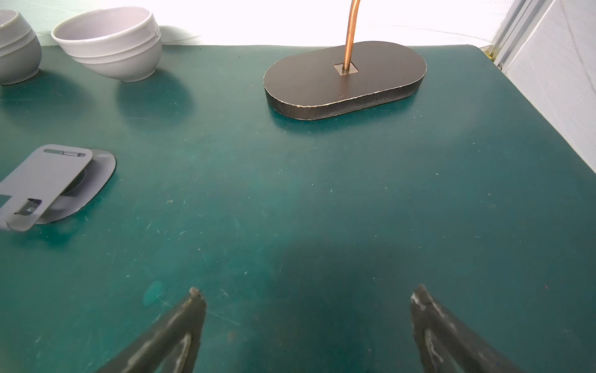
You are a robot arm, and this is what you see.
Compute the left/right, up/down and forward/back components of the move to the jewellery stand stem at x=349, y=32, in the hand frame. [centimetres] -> right 4.5 cm, then up 12.4 cm, then forward 23.0 cm
